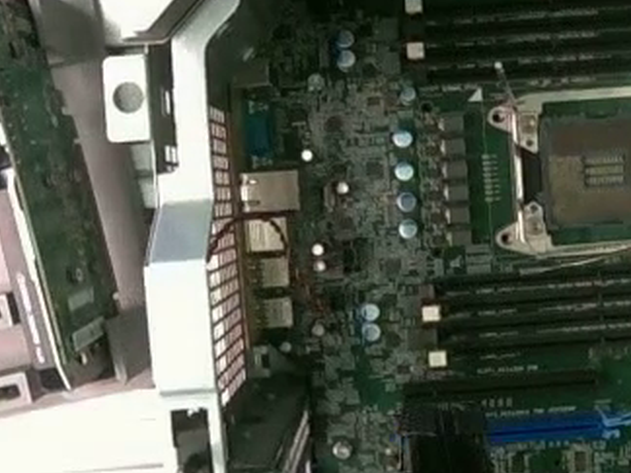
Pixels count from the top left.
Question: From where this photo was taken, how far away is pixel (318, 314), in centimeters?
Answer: 35.4 centimeters or so.

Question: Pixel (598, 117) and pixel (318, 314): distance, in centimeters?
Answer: Just about 15.7 centimeters.

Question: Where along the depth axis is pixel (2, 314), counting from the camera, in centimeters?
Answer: Depth: 36.3 centimeters.

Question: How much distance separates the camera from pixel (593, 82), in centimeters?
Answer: I'd estimate 33.7 centimeters.

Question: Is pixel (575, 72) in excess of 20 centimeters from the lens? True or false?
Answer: True

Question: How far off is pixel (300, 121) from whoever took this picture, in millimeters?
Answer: That's 353 millimeters.

